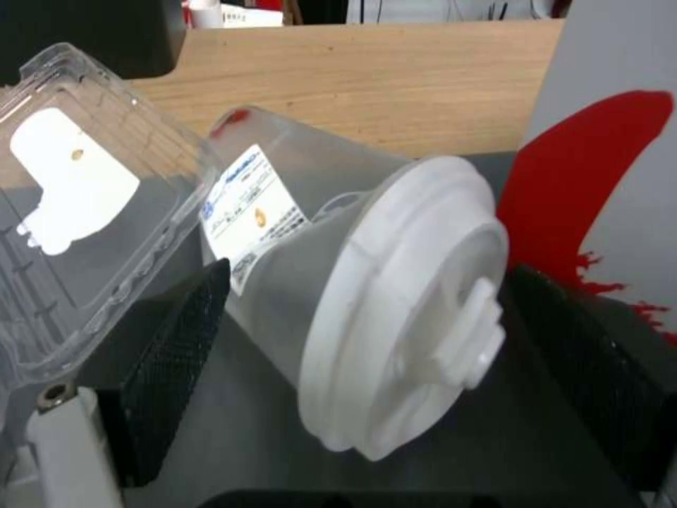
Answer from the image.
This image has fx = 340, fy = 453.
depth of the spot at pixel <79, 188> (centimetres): 19.4
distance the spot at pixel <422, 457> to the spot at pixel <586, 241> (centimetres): 9.6
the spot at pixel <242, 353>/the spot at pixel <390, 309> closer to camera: spot at pixel <390, 309>
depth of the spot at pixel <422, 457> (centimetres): 14.4
